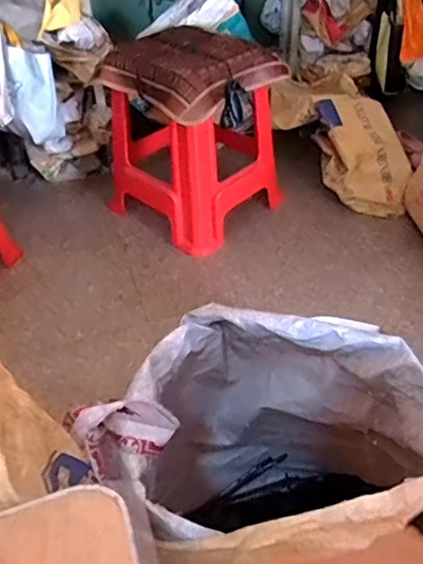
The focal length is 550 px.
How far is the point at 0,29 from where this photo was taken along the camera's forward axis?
60.88 inches

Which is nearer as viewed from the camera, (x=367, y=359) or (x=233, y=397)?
(x=367, y=359)

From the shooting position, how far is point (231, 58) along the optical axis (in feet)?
4.510

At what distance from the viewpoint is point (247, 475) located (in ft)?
2.888

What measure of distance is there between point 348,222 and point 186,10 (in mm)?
869

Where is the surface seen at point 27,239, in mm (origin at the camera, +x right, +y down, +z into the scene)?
(-543, -130, 1689)

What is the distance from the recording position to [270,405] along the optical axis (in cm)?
76.6

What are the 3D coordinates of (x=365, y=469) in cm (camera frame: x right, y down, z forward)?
(23.9, 28.7, 85.6)

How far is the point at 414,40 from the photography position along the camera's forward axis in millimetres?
1912

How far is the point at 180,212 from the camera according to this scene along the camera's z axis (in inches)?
60.11

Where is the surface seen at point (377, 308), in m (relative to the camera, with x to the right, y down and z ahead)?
(0.422, 0.067, 1.379)

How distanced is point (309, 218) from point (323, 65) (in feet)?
2.473

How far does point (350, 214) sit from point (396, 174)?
0.644ft

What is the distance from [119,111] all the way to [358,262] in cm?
78.9

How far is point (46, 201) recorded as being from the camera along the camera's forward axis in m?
1.840

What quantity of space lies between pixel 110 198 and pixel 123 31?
728 mm

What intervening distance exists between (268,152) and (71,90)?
0.695m

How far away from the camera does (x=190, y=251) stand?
1591 mm

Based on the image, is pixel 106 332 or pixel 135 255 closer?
pixel 106 332

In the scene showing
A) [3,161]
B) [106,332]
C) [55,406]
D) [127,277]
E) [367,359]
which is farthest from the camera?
[3,161]

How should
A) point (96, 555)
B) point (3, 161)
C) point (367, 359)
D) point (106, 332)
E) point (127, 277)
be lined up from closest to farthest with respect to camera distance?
1. point (96, 555)
2. point (367, 359)
3. point (106, 332)
4. point (127, 277)
5. point (3, 161)

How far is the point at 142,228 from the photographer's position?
167.7 centimetres
